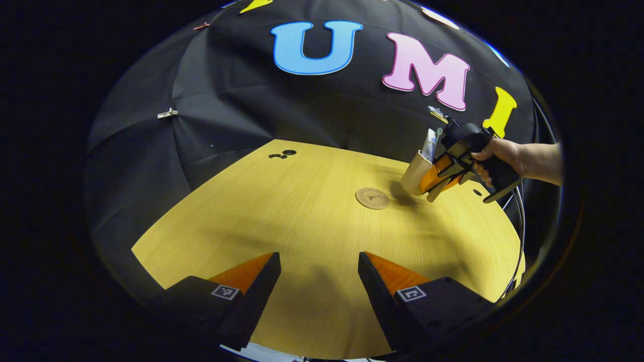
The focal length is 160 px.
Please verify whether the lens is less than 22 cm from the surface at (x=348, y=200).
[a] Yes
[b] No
[b]
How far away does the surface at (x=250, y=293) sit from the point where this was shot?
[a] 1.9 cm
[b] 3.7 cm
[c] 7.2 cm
[c]
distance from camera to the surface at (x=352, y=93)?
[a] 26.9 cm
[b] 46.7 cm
[b]
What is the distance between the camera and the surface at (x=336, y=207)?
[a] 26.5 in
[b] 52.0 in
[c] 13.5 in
[c]
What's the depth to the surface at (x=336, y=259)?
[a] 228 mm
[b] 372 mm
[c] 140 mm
[a]
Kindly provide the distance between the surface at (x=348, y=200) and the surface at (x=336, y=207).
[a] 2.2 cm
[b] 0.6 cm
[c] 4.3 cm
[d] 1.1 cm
[c]
